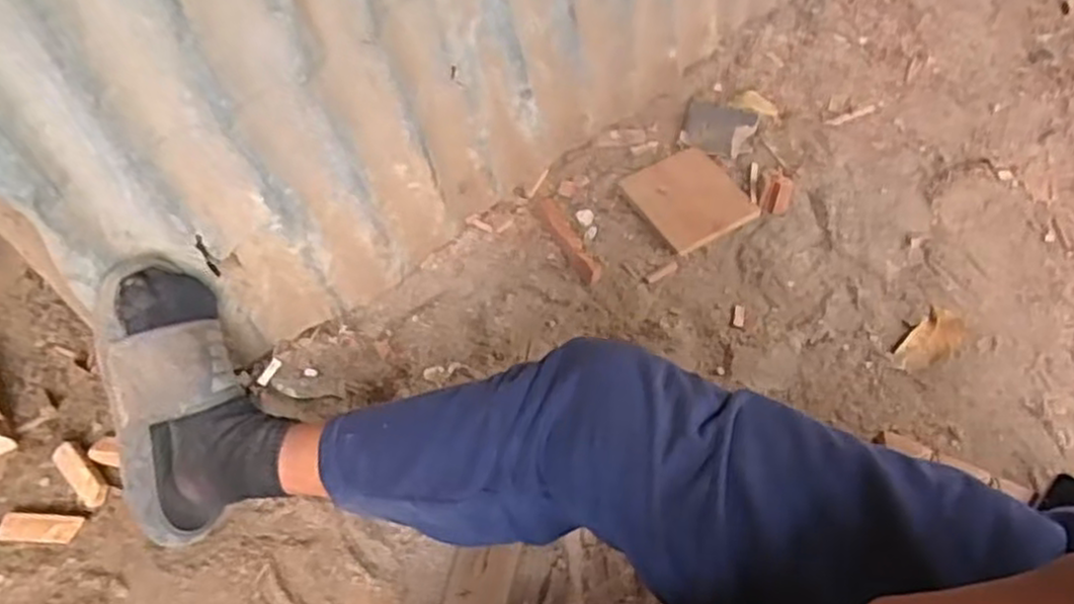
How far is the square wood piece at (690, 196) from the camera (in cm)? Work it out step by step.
Edge pixels: (621, 185), (759, 216)
Physical span ~ 18.0 cm
Apparent span = sqrt((759 - 621)**2 + (216 - 185)**2) = 141 px
Focal length ~ 760 px
Distance from the camera = focal length * physical span / apparent span = 760 * 18.0 / 141 = 97.0 cm
